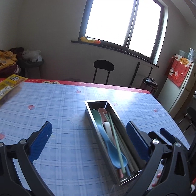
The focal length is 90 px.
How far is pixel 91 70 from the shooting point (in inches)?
47.84

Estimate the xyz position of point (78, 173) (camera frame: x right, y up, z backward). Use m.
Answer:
(-0.040, -0.177, -0.160)

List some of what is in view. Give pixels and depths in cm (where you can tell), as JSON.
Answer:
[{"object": "pink spoon", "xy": [103, 110], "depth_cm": 33.3}, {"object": "blue plaid tablecloth", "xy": [53, 102], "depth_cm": 33.1}, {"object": "cooker", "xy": [149, 84], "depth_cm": 118.5}, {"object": "fridge", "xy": [183, 84]}, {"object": "long steel tray", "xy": [97, 105], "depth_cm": 34.8}, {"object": "yellow pack", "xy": [6, 86]}]

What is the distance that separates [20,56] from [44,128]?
993 millimetres

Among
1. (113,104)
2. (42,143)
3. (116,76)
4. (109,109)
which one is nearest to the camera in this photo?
(42,143)

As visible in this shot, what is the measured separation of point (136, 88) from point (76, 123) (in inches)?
62.45

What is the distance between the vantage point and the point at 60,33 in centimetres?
83.6

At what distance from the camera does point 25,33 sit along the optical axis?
2.181 feet

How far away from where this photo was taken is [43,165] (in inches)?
5.76

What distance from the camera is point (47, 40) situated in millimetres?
834

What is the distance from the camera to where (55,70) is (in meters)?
1.086

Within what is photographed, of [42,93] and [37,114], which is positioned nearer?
[37,114]

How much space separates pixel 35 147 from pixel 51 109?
0.263 m

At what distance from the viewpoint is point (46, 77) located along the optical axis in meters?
1.093

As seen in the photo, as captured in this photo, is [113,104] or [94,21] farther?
[94,21]

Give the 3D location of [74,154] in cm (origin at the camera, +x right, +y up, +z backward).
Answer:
(-5.6, -14.4, -20.1)

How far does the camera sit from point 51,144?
0.665 feet

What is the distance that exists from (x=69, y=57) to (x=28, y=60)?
515 mm
